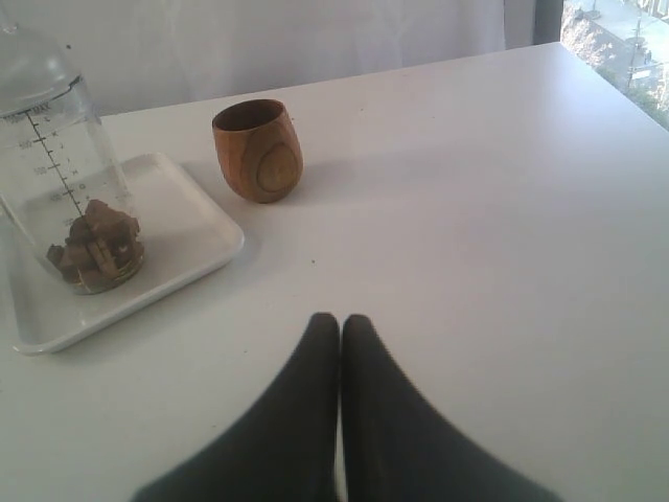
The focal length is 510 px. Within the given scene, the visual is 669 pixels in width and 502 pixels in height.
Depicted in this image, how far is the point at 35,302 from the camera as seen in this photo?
0.428 metres

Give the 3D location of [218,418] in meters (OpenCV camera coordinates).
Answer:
(-0.068, 0.113, 0.306)

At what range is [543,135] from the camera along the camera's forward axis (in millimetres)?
516

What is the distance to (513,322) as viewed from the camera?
0.327 metres

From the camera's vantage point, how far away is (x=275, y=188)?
489mm

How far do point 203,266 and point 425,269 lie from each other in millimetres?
177

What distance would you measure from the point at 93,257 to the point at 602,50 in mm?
1996

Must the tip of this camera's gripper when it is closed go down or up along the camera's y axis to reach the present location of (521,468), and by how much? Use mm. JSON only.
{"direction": "down", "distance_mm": 84}

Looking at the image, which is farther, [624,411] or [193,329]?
[193,329]

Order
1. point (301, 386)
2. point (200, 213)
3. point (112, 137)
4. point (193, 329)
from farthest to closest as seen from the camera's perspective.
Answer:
point (112, 137)
point (200, 213)
point (193, 329)
point (301, 386)

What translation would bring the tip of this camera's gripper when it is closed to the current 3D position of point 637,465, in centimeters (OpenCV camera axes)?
(14.2, 7.9, 12.5)

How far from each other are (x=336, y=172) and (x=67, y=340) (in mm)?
283

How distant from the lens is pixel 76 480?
28.9cm

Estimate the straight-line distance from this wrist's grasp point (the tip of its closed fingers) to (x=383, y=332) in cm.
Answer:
22.4

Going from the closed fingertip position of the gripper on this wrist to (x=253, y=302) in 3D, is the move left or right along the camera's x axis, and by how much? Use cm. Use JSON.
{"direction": "left", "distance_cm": 6.1}

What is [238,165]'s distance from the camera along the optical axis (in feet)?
1.563

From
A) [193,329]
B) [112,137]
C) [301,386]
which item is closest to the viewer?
[301,386]

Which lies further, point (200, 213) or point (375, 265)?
point (200, 213)

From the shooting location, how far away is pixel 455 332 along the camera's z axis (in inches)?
12.95

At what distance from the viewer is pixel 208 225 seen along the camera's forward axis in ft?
1.579

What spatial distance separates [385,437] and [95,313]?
387 mm

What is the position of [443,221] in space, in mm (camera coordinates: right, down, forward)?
(91, -5, 427)

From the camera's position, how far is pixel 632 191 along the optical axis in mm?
417

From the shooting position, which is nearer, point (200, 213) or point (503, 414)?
point (503, 414)

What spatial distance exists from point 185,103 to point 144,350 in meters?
0.550

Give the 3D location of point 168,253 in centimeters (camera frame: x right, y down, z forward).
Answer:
(-14.5, 2.3, 45.4)

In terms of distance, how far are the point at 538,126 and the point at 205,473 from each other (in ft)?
1.773
